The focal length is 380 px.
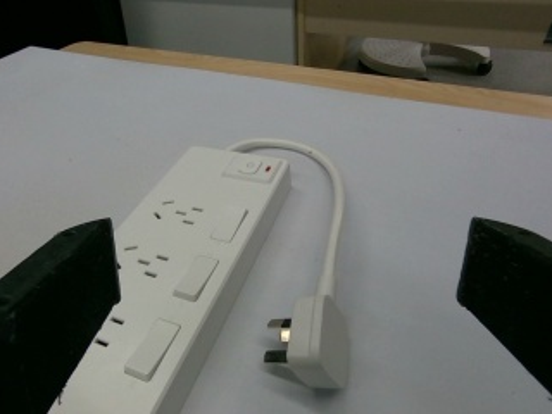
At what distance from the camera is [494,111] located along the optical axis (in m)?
0.403

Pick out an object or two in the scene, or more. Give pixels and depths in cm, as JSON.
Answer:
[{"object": "plug", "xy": [311, 340], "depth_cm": 16.3}, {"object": "power strip", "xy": [190, 266], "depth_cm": 20.9}]

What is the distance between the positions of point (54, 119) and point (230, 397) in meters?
0.374

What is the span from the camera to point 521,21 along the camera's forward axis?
118.0 cm

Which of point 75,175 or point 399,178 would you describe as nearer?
point 399,178

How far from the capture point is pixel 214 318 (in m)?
0.196

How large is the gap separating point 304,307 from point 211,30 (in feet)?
5.243

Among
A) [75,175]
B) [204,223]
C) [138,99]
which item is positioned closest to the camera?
[204,223]

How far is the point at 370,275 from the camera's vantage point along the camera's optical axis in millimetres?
231

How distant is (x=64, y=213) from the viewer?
286 millimetres

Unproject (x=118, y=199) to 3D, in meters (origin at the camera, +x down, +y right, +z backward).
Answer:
(-0.006, -0.127, -0.295)

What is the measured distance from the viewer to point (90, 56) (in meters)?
0.553

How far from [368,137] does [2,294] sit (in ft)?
1.061

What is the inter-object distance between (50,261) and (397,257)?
0.209 metres

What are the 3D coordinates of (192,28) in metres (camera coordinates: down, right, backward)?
(-0.757, -0.355, -1.563)

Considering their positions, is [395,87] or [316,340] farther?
[395,87]

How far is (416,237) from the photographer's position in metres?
0.252

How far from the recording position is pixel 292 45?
1.466 metres
